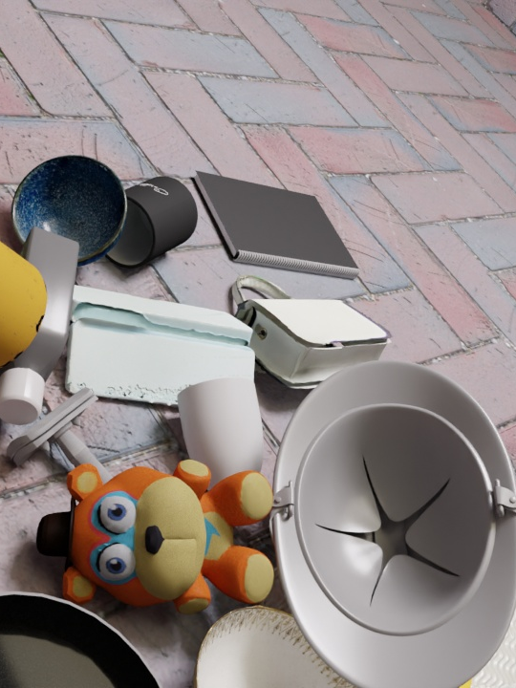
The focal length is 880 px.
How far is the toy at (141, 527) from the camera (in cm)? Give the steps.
Endpoints: (40, 520), (268, 515)
Physical size ≈ 16.9 cm
Size in the image = √((268 − 40)² + (520 − 515)²) = 228 px
Distance from the camera = focal length × physical size / size in the image = 880 × 16.9 / 228 = 65.2 cm
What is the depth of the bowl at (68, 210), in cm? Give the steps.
Endpoints: (11, 210), (126, 210)
Physical size ≈ 11.4 cm
Size in the image = 126 − 11 = 115 px
Distance from the camera = focal length × physical size / size in the image = 880 × 11.4 / 115 = 87.2 cm
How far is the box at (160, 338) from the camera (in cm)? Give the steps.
Endpoints: (68, 340), (255, 370)
Physical size ≈ 18.1 cm
Size in the image = √((255 − 68)² + (370 − 340)²) = 189 px
Distance from the camera = focal length × physical size / size in the image = 880 × 18.1 / 189 = 84.3 cm
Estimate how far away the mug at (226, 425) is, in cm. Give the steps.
Endpoints: (210, 380), (227, 477)
Physical size ≈ 8.9 cm
Size in the image = √((227 − 210)² + (477 − 380)²) = 98 px
Distance from the camera = focal length × physical size / size in the image = 880 × 8.9 / 98 = 79.9 cm
